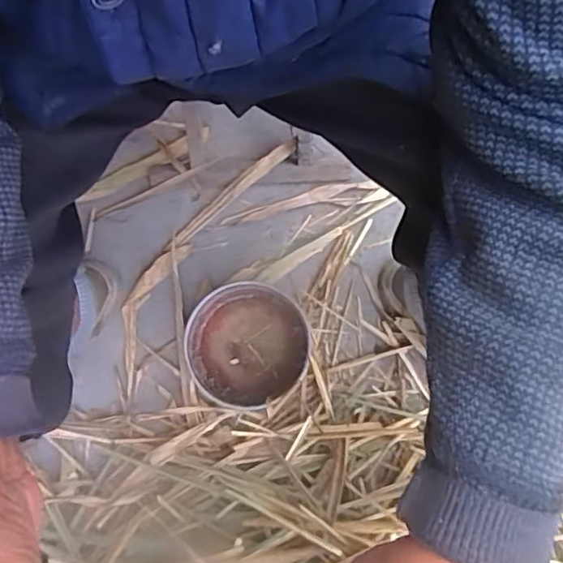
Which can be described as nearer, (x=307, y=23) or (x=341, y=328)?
(x=307, y=23)

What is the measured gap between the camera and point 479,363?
0.279 meters

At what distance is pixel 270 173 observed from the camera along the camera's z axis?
86.9 centimetres

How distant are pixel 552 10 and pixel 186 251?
66.8 centimetres

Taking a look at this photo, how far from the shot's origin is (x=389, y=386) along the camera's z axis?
2.648 ft

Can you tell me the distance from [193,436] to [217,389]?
66mm

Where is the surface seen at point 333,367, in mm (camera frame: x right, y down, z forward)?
(71, 120, 818)

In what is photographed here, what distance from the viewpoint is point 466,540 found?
262 millimetres

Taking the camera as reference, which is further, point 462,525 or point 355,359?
point 355,359

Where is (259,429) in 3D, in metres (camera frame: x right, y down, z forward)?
(-0.028, 0.186, 0.741)

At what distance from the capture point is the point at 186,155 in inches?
33.77

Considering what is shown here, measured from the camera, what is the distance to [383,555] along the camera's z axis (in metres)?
0.279

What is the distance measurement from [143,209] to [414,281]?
0.409 metres

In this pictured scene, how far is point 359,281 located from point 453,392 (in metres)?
0.565

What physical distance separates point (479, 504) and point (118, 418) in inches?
24.65

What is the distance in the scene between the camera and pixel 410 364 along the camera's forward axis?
81.5cm

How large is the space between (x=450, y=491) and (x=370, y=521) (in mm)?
409

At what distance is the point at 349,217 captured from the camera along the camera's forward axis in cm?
87.2

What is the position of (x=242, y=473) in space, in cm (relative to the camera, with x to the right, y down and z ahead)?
(-4.9, 24.3, 74.6)

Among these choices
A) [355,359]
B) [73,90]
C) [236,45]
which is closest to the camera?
[236,45]

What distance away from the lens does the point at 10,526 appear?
27.0 centimetres

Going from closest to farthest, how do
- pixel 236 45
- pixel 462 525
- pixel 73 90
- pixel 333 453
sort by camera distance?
pixel 462 525
pixel 236 45
pixel 73 90
pixel 333 453

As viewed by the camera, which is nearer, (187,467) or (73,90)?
(73,90)
